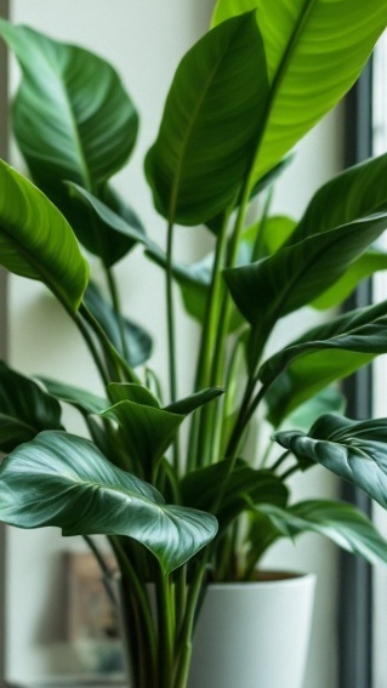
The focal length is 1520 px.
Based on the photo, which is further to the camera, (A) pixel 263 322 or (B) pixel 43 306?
(B) pixel 43 306

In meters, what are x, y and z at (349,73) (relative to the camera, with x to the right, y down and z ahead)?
(0.17, -0.29, 1.68)

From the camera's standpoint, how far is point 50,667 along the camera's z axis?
2347 millimetres

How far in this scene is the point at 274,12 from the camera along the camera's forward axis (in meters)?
1.67

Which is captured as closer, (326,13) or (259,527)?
(326,13)

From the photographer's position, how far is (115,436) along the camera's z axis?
1816mm

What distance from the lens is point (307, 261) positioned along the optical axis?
4.93 ft

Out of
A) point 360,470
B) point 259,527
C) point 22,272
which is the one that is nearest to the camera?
point 360,470

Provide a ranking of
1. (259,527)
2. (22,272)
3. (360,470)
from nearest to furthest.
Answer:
(360,470)
(22,272)
(259,527)

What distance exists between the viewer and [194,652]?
1903 millimetres

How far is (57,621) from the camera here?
2344 mm

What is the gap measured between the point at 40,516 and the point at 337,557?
38.8 inches

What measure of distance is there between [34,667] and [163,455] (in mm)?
870

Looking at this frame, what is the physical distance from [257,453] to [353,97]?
0.54 m

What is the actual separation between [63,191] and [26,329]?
0.41 metres

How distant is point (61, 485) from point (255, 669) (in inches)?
26.4

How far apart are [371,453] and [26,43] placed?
2.87 feet

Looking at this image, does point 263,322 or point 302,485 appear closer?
point 263,322

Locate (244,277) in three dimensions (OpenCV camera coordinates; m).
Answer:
(0.05, -0.07, 1.54)

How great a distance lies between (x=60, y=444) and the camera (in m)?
1.43

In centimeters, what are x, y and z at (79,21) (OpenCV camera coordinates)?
(-17, -49, 234)

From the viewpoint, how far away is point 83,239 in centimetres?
190

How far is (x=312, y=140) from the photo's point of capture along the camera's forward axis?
7.44 ft
